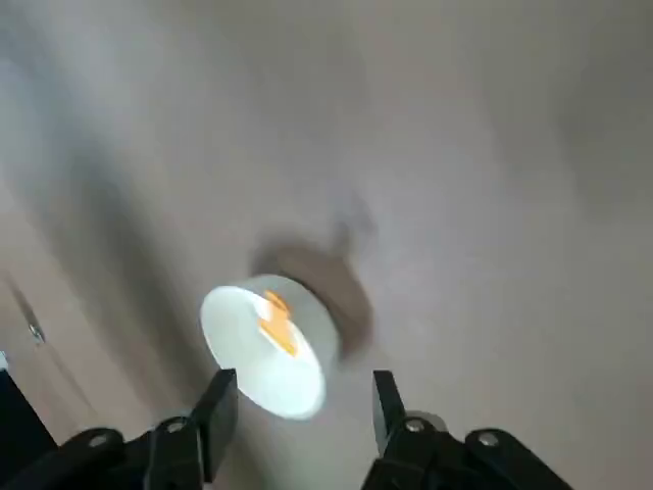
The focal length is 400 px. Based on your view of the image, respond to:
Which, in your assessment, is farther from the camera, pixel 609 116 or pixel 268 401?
pixel 268 401

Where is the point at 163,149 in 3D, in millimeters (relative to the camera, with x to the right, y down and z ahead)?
(-140, -83, 335)

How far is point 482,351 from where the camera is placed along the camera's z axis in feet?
0.830

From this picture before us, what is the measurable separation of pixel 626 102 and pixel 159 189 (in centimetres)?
34.2

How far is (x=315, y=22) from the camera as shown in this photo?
221mm

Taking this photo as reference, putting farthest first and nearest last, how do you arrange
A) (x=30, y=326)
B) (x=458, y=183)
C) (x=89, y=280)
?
1. (x=30, y=326)
2. (x=89, y=280)
3. (x=458, y=183)

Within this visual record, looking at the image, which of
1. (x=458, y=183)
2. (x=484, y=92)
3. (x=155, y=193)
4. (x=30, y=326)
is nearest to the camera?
(x=484, y=92)

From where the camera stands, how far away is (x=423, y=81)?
8.02 inches

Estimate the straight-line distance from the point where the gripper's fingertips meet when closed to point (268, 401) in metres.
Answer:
0.195

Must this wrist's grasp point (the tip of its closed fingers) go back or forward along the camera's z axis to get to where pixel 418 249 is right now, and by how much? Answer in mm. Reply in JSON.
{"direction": "forward", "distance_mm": 91}

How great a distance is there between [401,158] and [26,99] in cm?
42.6

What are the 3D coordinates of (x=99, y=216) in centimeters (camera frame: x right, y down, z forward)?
(-25.7, -3.4, 44.2)

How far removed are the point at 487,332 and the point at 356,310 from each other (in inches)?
3.65

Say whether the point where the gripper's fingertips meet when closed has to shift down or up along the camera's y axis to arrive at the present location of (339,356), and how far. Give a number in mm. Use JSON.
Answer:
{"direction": "down", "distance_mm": 36}

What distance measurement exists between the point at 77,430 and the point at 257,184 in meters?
0.942

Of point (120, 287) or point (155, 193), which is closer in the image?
point (155, 193)

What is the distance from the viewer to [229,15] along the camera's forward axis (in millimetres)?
248

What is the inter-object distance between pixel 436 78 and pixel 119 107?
0.278 m

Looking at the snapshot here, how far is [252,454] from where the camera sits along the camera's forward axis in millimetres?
486

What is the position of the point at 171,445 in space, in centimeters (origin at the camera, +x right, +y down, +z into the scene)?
(-3.8, 4.9, 9.6)

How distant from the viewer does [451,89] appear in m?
0.198

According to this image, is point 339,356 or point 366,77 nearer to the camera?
point 366,77

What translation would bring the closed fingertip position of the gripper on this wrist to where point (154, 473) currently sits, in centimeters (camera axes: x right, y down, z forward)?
(-2.7, -0.8, -7.6)

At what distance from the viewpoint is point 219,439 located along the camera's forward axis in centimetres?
12.3

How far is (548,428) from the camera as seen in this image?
9.86 inches

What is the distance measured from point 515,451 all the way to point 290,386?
0.830 ft

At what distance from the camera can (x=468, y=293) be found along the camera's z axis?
24.1cm
